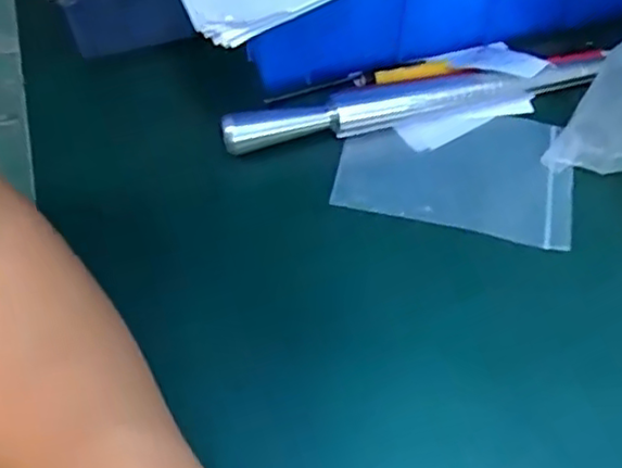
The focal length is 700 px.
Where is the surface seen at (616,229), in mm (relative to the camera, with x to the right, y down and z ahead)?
(156, -2, 355)

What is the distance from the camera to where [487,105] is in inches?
15.48

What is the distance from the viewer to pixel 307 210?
0.382 m

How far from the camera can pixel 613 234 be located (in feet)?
1.166

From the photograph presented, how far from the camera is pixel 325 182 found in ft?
1.245

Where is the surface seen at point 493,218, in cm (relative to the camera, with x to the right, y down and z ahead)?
(9.5, -0.8, 36.3)

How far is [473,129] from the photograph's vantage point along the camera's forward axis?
1.283ft

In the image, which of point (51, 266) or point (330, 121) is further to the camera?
point (330, 121)

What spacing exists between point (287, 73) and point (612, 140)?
0.181 metres

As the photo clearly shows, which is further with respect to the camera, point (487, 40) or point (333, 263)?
point (487, 40)

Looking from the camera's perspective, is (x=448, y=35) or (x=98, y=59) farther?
(x=98, y=59)

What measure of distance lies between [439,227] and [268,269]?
98 millimetres

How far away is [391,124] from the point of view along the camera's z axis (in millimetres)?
389

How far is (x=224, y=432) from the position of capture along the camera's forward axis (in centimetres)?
38.0

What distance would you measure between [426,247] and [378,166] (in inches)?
2.26

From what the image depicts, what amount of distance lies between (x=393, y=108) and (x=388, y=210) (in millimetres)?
61

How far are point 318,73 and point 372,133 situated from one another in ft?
0.155

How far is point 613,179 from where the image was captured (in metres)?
0.364

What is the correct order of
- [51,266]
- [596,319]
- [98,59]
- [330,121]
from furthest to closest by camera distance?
[98,59] → [330,121] → [596,319] → [51,266]

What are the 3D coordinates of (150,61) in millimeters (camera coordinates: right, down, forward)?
(-100, -108, 438)

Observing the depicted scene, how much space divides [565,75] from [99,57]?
279 mm

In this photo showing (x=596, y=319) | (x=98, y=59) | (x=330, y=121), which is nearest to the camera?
(x=596, y=319)

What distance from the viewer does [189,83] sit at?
1.442 feet
